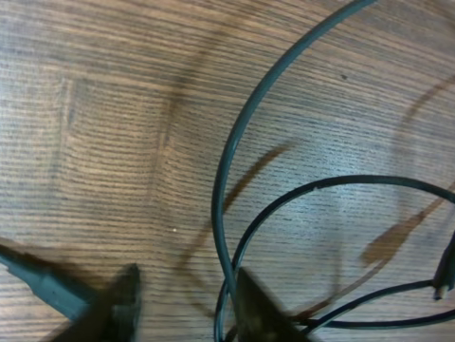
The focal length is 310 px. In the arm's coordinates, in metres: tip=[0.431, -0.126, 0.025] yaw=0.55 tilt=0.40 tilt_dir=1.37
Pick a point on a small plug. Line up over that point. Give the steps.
Small plug: at (452, 257)
Where the gripper would land: (164, 238)
Error right in the picture ≈ 0.150 m
Error up in the picture ≈ -0.021 m
Picture right, in the arm's axes = (cos(yaw), sin(yaw)) = (cos(0.55), sin(0.55)) = (0.853, 0.523)
Picture up, in the arm's axes = (-sin(yaw), cos(yaw)) = (-0.523, 0.853)
Move = error right × picture right + error up × picture up = 0.150 × (0.853, 0.523) + (-0.021) × (-0.523, 0.853) = (0.139, 0.061) m
Goal = tip + move = (0.431, -0.126) + (0.139, 0.061) = (0.570, -0.065) m
Length of the move = √(0.139² + 0.061²) = 0.152 m
Lined up to begin with (within 0.02 m)? 0.152 ≥ 0.02, so no
